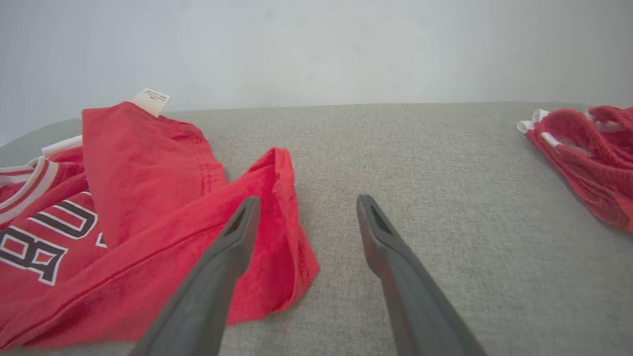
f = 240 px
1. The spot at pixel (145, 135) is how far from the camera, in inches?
8.0in
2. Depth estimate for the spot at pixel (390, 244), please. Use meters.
0.082m
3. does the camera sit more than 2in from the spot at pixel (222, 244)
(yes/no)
yes
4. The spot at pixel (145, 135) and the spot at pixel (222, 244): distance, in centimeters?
18.1cm
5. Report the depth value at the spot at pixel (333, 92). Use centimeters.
50.0cm
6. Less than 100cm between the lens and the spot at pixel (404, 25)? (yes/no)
yes
